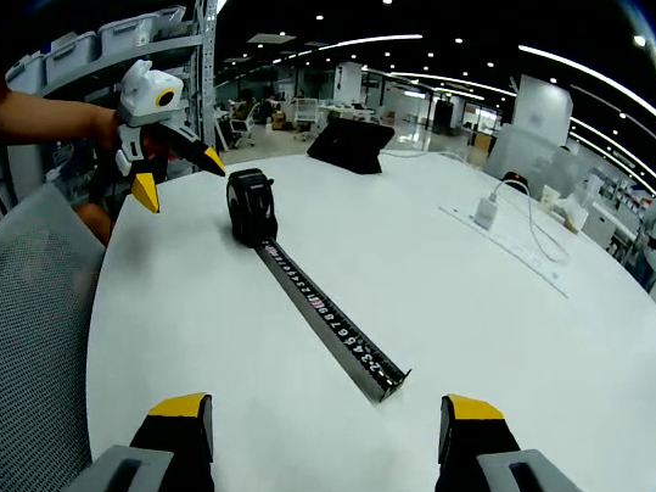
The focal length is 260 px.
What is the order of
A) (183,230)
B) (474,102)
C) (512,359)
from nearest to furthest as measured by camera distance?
(512,359) < (183,230) < (474,102)

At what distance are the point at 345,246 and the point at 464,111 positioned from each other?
6314 millimetres

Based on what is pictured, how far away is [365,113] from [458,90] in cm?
238.9

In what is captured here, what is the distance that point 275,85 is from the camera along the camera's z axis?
510.8cm

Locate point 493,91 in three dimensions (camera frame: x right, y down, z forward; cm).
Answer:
(355.6, -347.5, 402.3)

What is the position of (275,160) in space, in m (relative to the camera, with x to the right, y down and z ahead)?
(-0.142, -0.238, 0.673)

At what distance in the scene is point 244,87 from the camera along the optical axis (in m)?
4.92

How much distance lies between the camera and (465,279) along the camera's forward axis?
28.8 centimetres

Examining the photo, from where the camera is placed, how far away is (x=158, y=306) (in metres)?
0.22

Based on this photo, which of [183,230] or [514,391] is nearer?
[514,391]

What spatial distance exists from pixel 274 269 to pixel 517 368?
27.2 cm

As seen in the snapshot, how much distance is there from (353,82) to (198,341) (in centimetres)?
624.1

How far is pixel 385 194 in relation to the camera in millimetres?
498

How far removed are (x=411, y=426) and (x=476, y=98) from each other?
6404mm

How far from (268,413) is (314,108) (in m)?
5.48

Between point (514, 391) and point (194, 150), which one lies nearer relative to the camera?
point (514, 391)

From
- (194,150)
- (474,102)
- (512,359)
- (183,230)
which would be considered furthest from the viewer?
(474,102)

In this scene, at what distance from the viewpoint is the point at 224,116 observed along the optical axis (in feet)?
13.56

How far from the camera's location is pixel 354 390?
166mm

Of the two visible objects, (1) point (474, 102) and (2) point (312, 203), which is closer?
(2) point (312, 203)

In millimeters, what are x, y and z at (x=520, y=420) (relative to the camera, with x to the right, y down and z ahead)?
(163, 140, 132)

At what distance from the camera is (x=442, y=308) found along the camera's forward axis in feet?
0.80

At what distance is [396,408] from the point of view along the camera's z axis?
0.505ft
